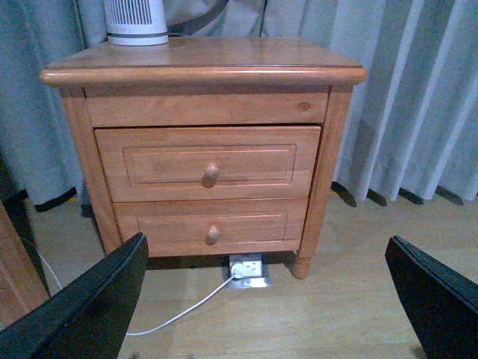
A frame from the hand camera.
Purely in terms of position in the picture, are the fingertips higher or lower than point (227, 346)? In the picture, the fingertips appear higher than point (227, 346).
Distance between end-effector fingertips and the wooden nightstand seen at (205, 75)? About 14.0 in straight-line.
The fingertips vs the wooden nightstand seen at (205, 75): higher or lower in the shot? In the shot, the fingertips appear lower than the wooden nightstand seen at (205, 75).
